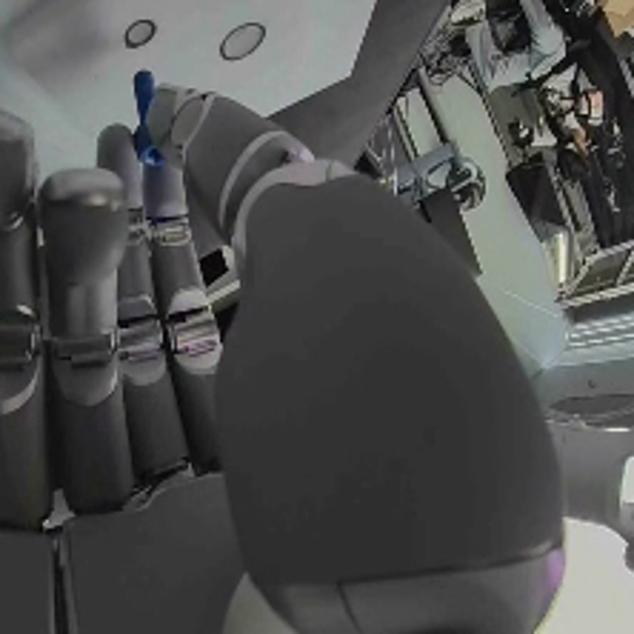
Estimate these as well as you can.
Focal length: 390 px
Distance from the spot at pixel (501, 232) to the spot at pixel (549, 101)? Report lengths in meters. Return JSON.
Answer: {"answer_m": 1.03}
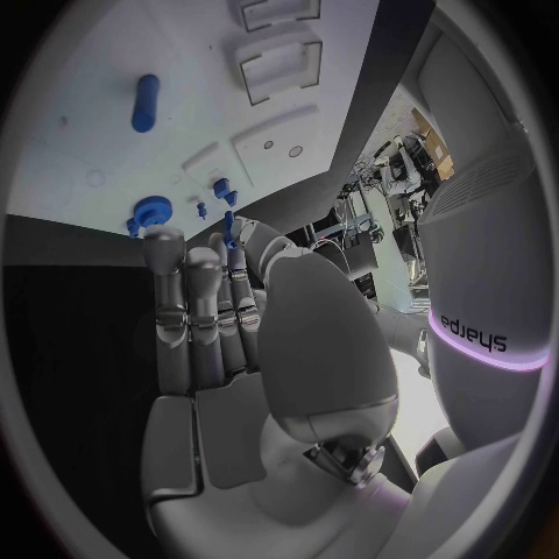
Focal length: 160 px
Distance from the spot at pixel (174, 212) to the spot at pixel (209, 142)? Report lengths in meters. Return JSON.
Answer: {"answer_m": 0.13}
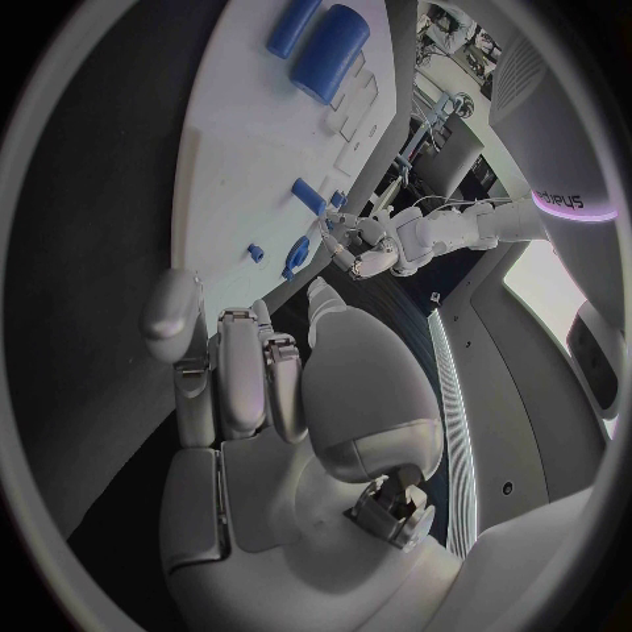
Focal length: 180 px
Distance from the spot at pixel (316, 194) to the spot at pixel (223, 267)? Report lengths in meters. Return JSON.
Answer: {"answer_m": 0.11}
